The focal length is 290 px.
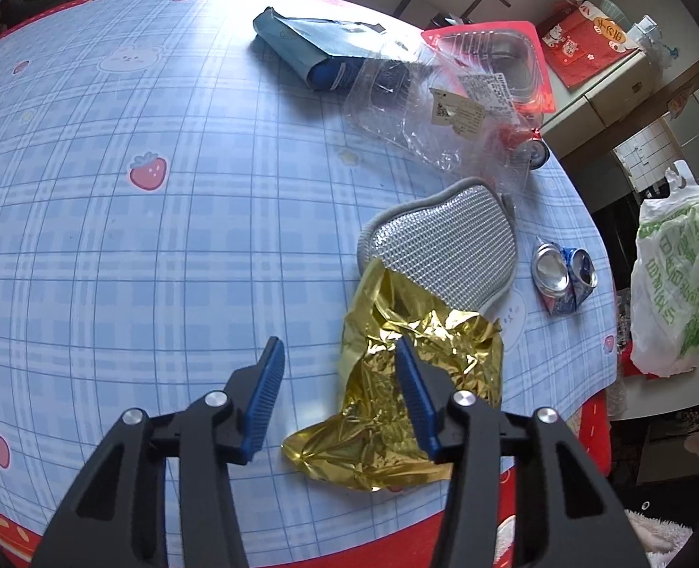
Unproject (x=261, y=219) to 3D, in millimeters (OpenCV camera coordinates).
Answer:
(-49, -36, 154)

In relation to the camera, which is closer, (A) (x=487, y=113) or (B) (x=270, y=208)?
(B) (x=270, y=208)

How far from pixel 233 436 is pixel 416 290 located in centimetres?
11.7

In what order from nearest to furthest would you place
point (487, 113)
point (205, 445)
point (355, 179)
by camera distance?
point (205, 445)
point (355, 179)
point (487, 113)

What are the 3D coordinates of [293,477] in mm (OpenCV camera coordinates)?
(-28, 99, 122)

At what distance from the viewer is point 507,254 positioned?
0.210 meters

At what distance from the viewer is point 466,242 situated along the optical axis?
7.33 inches

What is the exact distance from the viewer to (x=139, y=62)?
0.141 meters

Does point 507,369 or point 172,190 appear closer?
point 172,190

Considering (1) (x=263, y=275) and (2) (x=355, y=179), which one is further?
(2) (x=355, y=179)

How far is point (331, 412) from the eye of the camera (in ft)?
0.462

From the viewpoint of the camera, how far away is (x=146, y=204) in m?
0.127

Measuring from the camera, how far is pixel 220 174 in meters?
0.150

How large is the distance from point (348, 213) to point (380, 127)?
85 mm

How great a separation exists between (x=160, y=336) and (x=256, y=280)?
0.058 meters

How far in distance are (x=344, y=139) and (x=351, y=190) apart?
0.047 metres

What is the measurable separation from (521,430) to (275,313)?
12.1cm

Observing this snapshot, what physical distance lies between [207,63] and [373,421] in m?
0.283

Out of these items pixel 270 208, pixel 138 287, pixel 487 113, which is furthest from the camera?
pixel 487 113

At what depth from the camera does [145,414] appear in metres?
0.064

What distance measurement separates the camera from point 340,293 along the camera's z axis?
0.531ft

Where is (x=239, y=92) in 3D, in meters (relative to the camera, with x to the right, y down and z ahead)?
(-0.082, -0.144, 0.172)

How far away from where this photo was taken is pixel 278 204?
16.1 centimetres
